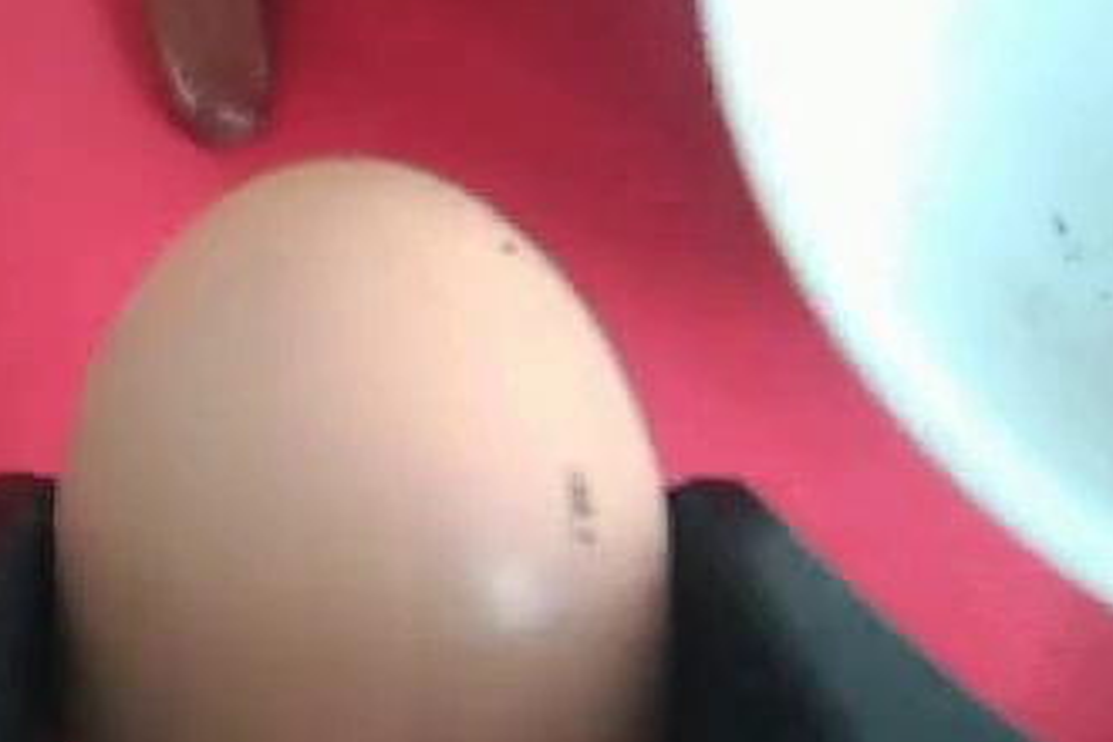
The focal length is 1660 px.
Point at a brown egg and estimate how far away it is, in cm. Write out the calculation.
Position in the image: (362, 504)
Opposite edges: (62, 585), (666, 585)
Size in pixels = 666 - 62 = 604 px
Real size ≈ 3.7 cm
Depth = focal length · real size / size in pixels = 1660 · 3.7 / 604 = 10.2 cm
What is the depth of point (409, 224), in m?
0.11
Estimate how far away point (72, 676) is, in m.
0.10
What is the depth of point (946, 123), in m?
0.18
